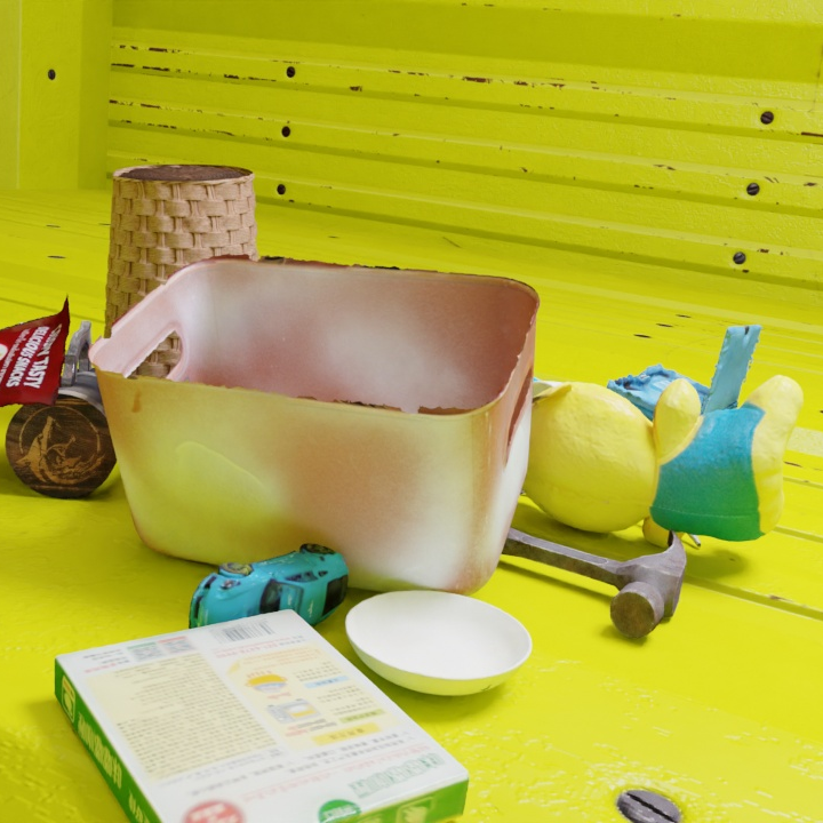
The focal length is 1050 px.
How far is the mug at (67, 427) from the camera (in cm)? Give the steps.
Edge pixels: (72, 335), (100, 486)
Physical size ≈ 11.9 cm
Apparent size = √((100 − 72)² + (486 − 335)²) = 154 px
Distance = focal length × physical size ÷ apparent size = 1050 × 11.9 ÷ 154 = 81.1 cm
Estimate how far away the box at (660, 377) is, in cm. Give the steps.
Edge pixels: (613, 391), (760, 326)
Physical size ≈ 14.9 cm
Apparent size = √((760 − 613)² + (391 − 326)²) = 161 px
Distance = focal length × physical size ÷ apparent size = 1050 × 14.9 ÷ 161 = 97.2 cm
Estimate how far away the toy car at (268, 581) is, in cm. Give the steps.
Edge pixels: (194, 592), (348, 588)
Physical size ≈ 8.8 cm
Apparent size = √((348 − 194)² + (592 − 588)²) = 154 px
Distance = focal length × physical size ÷ apparent size = 1050 × 8.8 ÷ 154 = 60.0 cm
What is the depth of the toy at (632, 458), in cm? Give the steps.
Edge pixels: (527, 465), (784, 459)
Physical size ≈ 19.3 cm
Apparent size = √((784 − 527)² + (465 − 459)²) = 257 px
Distance = focal length × physical size ÷ apparent size = 1050 × 19.3 ÷ 257 = 78.9 cm
